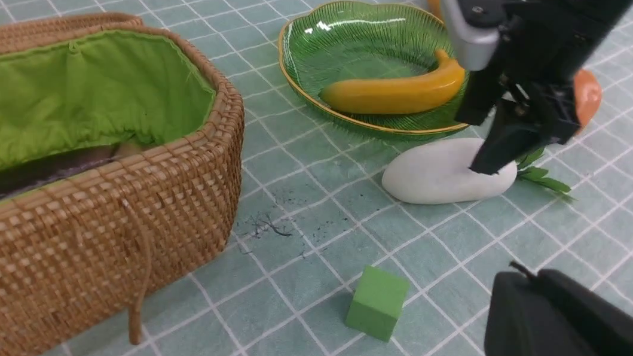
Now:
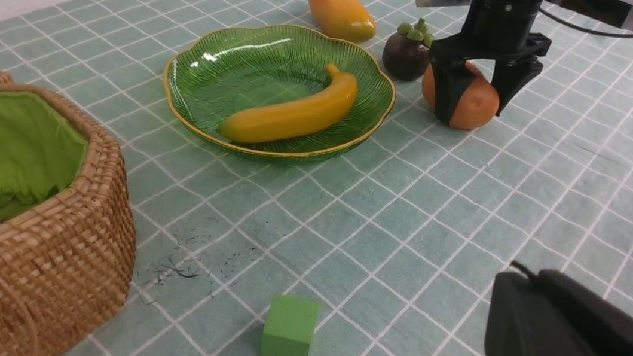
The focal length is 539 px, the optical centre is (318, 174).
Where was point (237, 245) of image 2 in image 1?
[330, 213]
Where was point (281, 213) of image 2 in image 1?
[376, 189]
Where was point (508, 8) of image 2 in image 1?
moved
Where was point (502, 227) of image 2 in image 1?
[602, 240]
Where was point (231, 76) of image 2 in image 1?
[341, 47]
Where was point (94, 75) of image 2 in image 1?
[211, 32]
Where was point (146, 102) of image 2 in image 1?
[257, 65]
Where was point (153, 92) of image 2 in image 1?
[265, 56]
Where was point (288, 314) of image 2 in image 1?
[378, 286]
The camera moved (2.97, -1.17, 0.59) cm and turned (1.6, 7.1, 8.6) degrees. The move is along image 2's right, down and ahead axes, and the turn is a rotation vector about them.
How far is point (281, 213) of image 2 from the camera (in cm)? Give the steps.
Same point in image 1: (376, 189)
Lens distortion: small
With the camera's turn undone = (376, 189) rotated by (-1.6, -7.1, -8.6) degrees = (312, 200)
Disparity in x = 312 − 281 = 31 px
Pixels from centre = 312 − 318 = -6 px
Depth = (focal length × move right − pixels from centre × move ahead) ÷ disparity = (539 × 2.97 − (-6) × 0.59) ÷ 31 = (1600.83 − (-3.54)) ÷ 31 = 1604.37 ÷ 31 = 51.8 cm
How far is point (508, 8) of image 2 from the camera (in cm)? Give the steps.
Same point in image 1: it moved, so can't triangulate
Depth ≈ 51.1 cm
